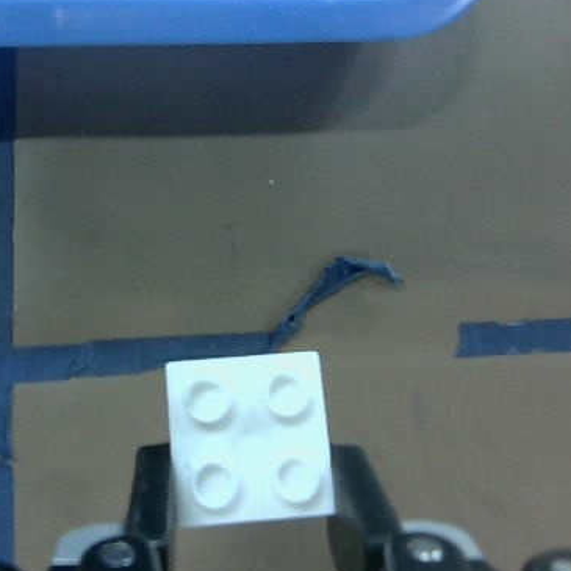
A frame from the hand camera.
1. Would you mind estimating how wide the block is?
roughly 1.3 inches
